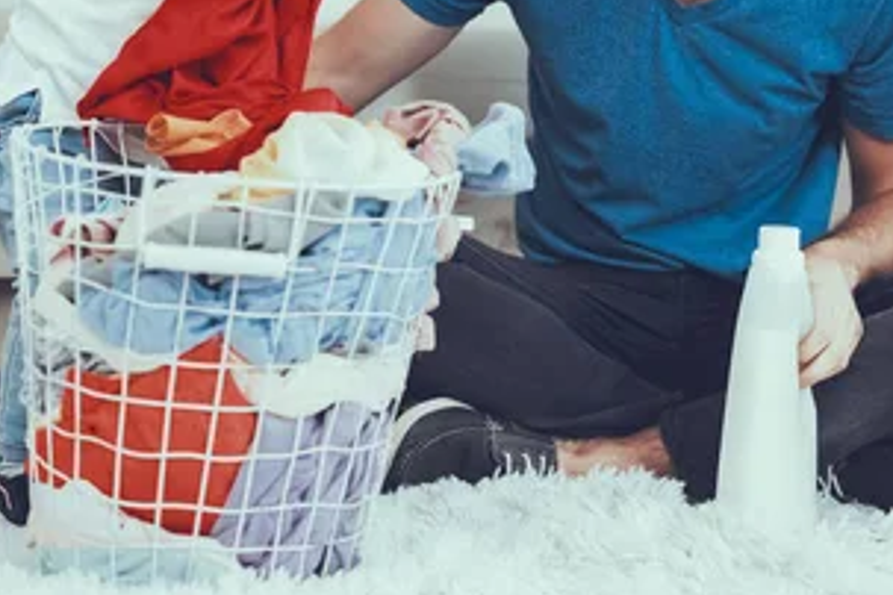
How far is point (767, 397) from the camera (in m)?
1.70
